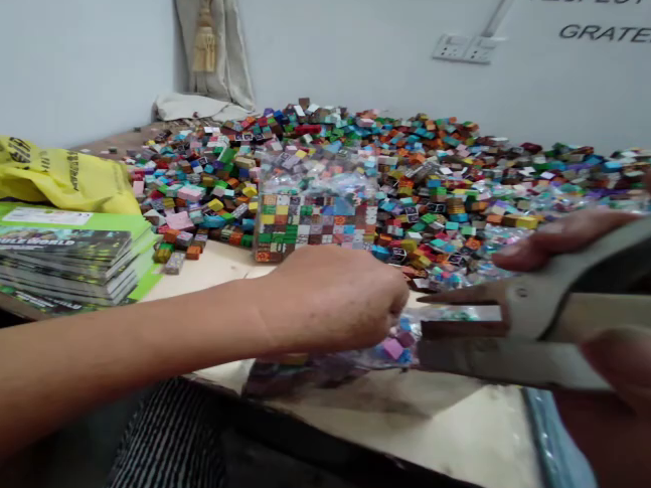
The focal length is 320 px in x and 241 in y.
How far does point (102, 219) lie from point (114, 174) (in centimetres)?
16.1

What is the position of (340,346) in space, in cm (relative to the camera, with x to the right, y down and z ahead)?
(0.5, 6.5, 17.3)

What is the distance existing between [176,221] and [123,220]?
0.092 meters

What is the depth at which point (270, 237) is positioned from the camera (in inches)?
20.11

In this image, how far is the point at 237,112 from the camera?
1.176 meters

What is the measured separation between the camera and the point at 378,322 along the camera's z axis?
186 mm

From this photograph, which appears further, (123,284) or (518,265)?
(123,284)

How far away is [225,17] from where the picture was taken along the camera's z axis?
0.936m

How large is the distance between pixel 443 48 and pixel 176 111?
3.087 feet

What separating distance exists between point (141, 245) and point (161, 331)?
0.357 metres

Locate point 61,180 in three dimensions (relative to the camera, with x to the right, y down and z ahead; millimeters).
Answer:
(-416, -129, 417)

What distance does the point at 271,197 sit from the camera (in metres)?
0.490

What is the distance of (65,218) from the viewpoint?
1.340 ft

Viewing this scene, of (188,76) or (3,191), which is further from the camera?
(188,76)

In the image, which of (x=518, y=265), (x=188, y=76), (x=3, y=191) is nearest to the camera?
(x=518, y=265)

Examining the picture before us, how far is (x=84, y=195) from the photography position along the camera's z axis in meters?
0.439

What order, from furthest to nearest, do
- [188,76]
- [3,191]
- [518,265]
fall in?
1. [188,76]
2. [3,191]
3. [518,265]

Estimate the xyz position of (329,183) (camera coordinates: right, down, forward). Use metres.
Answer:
(0.005, -0.136, 0.543)

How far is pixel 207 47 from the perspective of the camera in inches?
38.08

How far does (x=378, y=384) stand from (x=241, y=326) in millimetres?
223

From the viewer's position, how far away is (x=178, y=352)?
13.4 centimetres

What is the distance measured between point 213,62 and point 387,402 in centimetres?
135.9
